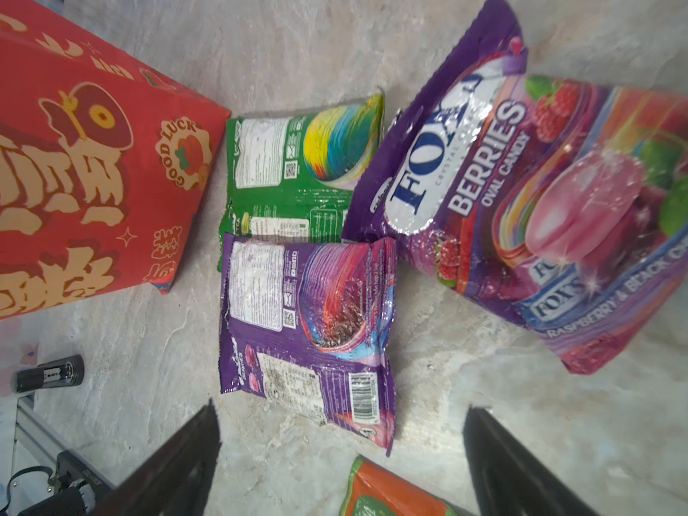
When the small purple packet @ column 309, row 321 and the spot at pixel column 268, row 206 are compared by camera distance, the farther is the spot at pixel column 268, row 206.
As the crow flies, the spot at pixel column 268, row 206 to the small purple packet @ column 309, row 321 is 9.1 cm.
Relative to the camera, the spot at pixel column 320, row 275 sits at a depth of 18.5 cm.
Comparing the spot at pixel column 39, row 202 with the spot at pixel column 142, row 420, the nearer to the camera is the spot at pixel column 39, row 202.
